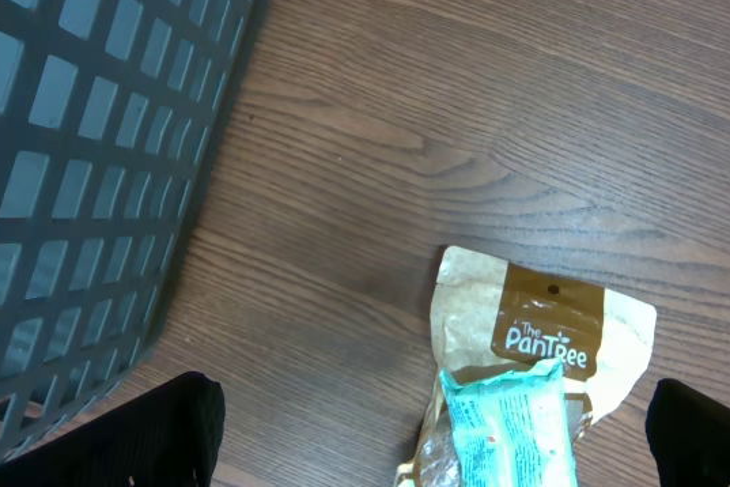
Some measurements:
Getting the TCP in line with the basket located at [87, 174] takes 142 millimetres to the left and 18 millimetres up.
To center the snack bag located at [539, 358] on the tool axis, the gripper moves 68 millimetres to the right and 112 millimetres down.
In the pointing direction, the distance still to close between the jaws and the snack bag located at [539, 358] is 144 millimetres.
